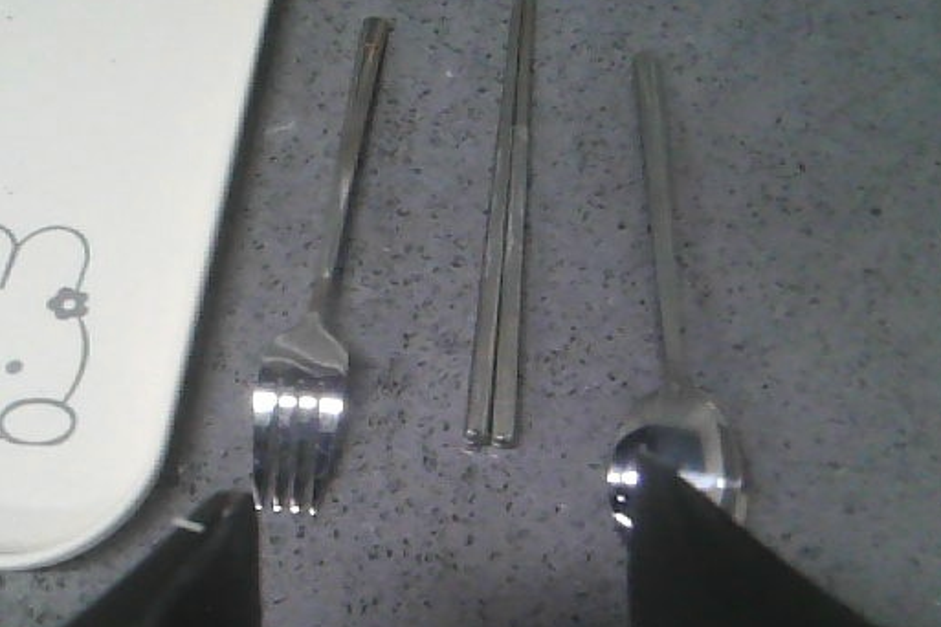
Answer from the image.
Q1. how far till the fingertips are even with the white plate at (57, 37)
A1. 9.5 in

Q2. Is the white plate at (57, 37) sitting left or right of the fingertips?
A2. left

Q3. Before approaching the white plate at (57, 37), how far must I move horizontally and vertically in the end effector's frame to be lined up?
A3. 5.5 in left; 1.8 in up

